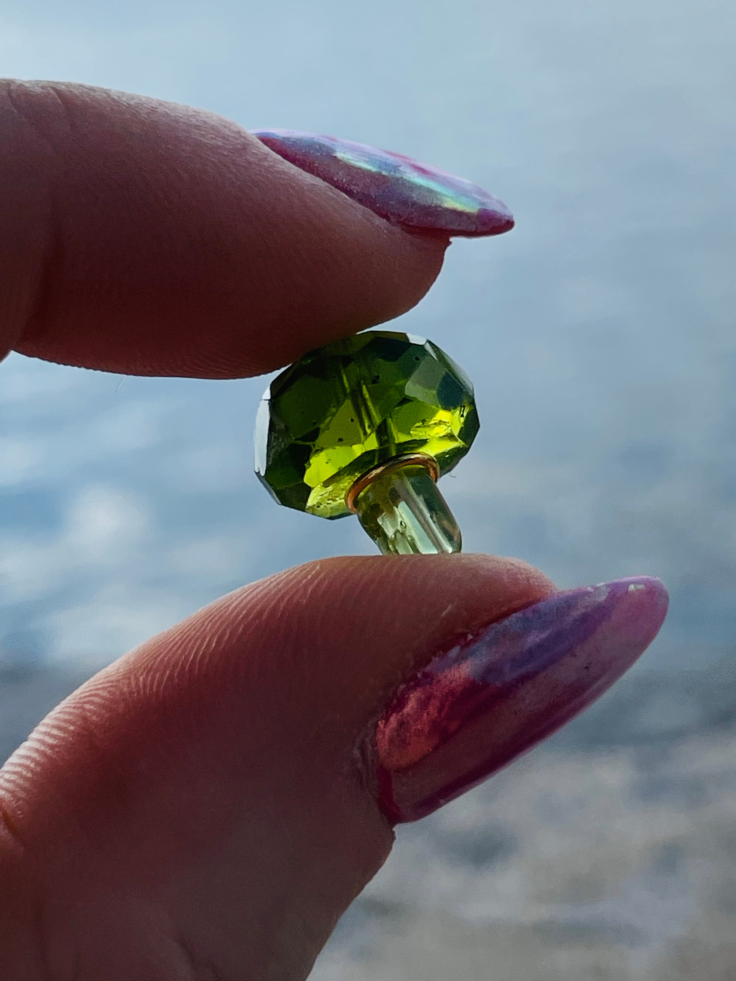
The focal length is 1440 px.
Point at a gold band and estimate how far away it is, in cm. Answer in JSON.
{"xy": [388, 469], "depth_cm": 7.8}
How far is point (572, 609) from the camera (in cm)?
6.8
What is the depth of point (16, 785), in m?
0.068
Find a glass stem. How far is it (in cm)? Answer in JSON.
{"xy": [407, 512], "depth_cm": 7.8}
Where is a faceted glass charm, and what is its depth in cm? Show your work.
Position in the image: (359, 417)
Edges: (257, 460), (463, 374)
Size in the image = sqrt((463 - 257)**2 + (460 - 374)**2) = 223 px
Actual size ~ 1.2 cm
Depth = focal length * actual size / size in the image = 1440 * 1.2 / 223 = 7.7 cm
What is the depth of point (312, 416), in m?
0.076
